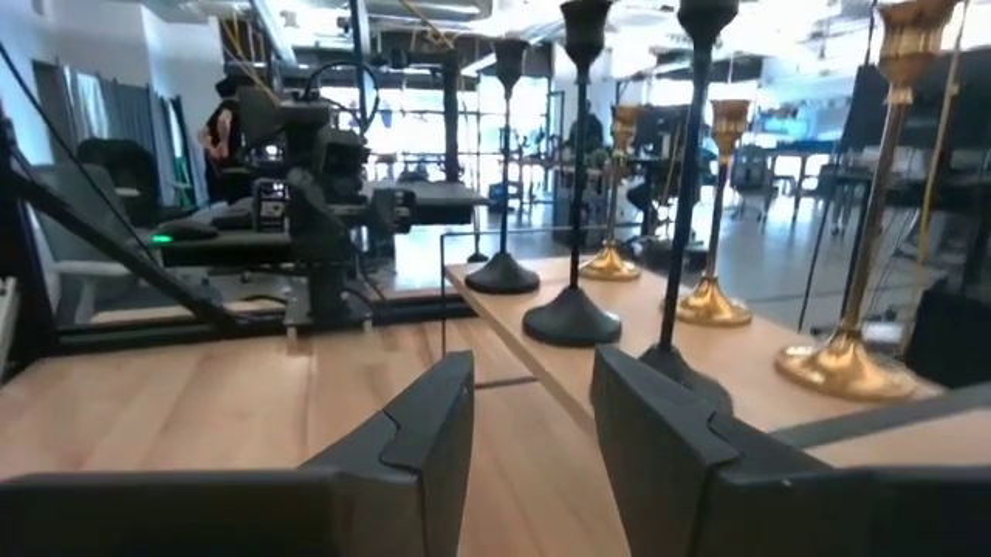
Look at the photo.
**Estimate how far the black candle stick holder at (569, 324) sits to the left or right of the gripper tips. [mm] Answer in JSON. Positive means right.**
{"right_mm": 40}

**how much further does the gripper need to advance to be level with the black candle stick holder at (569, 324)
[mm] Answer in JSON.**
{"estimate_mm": 204}

